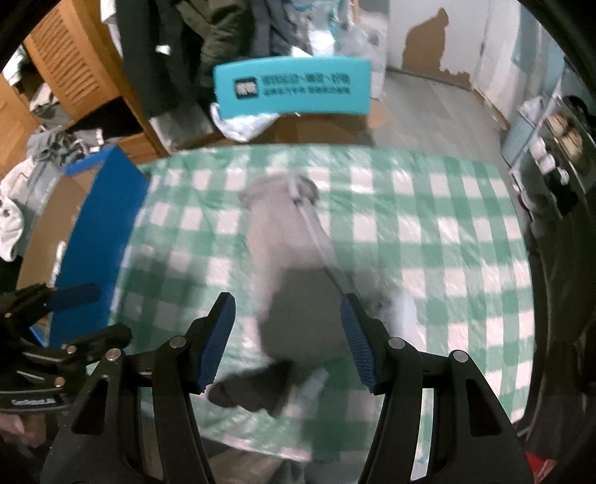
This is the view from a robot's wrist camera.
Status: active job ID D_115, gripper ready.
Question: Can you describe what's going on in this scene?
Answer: Black gripper fingers reach over a table covered with a checked cloth, where a soft grey fabric item and a smaller dark piece of fabric are lying. Around the table are a blue box, a turquoise box with white writing, hanging clothes, and a rack holding shoes. The room looks cluttered, with wooden louvered doors at the upper left.

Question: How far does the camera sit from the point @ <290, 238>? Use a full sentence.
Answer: The camera is separated from the point @ <290, 238> by 23.7 centimetres.

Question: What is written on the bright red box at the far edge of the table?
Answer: The box there is turquoise rather than red, and it has white Chinese characters that are too blurry to read reliably.

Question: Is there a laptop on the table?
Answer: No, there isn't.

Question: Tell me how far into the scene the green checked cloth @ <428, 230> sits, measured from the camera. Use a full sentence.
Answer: The green checked cloth @ <428, 230> is at a depth of 25.9 centimetres.

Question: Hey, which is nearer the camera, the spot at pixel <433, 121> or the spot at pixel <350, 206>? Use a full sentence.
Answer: Comparing the spot at pixel <433, 121> and the spot at pixel <350, 206>, the smaller distance from the camera belongs to the spot at pixel <350, 206>.

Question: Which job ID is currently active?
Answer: The active job ID is D_115.

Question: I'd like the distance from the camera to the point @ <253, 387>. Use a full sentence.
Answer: From the viewpoint of this photo, the point @ <253, 387> is 18.8 centimetres away.

